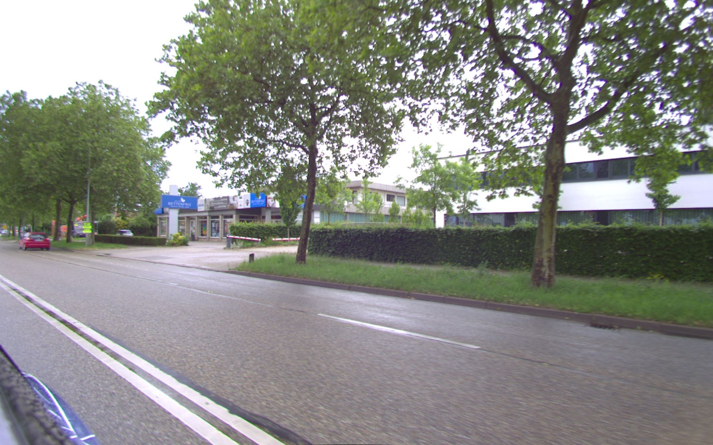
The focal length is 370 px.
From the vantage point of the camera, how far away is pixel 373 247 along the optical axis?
58.8 feet

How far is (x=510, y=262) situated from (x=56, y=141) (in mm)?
36049

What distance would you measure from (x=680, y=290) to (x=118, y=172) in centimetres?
3746

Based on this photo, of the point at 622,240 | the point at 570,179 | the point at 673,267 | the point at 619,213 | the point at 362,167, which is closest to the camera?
the point at 673,267

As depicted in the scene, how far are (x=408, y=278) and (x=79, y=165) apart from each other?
3319 centimetres

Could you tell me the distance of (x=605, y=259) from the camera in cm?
1203

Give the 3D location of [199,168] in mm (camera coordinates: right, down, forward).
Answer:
(-7118, -2384, 17391)

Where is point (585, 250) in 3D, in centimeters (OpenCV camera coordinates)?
(779, 93, 1232)

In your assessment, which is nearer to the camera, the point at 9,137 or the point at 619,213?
the point at 619,213

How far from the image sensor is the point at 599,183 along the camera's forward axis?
24.9 meters

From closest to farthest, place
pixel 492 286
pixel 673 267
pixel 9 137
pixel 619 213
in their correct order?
pixel 492 286 < pixel 673 267 < pixel 619 213 < pixel 9 137

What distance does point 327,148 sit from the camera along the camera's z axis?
1945 centimetres

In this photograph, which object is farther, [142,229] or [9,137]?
[142,229]

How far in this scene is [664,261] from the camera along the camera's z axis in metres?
11.1

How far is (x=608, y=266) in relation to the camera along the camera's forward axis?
474 inches

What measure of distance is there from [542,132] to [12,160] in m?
38.7

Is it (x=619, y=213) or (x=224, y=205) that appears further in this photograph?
(x=224, y=205)

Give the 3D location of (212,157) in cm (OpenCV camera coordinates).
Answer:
(-613, -276, 1637)

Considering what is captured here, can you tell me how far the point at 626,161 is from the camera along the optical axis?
24091mm

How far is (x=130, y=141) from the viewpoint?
3219 cm

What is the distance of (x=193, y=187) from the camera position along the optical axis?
61.0 metres

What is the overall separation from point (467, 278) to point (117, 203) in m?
34.6

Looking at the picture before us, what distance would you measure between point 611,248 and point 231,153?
47.0 feet
